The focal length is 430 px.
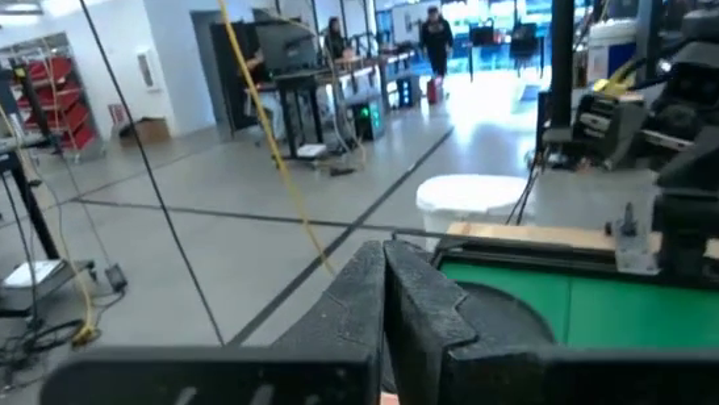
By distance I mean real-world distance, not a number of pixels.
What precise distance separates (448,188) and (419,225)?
1281 mm

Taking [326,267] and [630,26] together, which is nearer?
[630,26]

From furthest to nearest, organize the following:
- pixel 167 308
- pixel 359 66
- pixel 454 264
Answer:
pixel 359 66, pixel 167 308, pixel 454 264

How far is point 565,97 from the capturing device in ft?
3.342

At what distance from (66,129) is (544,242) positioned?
263.26 inches

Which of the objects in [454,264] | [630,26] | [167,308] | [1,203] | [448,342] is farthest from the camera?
[1,203]

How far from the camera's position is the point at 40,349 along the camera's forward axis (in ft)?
6.807

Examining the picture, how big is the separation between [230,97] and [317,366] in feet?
20.252

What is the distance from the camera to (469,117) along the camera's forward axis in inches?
205.97

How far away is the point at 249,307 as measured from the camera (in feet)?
7.380

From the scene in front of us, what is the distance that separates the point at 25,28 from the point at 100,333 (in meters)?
5.411

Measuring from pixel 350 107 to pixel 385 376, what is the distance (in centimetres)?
464.1

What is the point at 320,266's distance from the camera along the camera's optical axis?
8.379 feet

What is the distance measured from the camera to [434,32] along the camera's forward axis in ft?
17.611

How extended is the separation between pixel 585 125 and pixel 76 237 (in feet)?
13.013

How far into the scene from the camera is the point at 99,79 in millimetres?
5979

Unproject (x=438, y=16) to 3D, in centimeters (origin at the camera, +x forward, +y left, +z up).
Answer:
(529.3, -98.2, 232.7)

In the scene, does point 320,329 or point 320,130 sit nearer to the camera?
point 320,329

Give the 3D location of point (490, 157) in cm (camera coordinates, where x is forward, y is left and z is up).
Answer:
(389.0, -118.7, 41.2)

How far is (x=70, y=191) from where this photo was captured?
458.0 centimetres

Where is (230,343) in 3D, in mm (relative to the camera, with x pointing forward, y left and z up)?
(1990, 608, -664)

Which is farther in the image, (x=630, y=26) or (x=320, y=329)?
(x=630, y=26)

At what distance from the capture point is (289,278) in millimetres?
2468
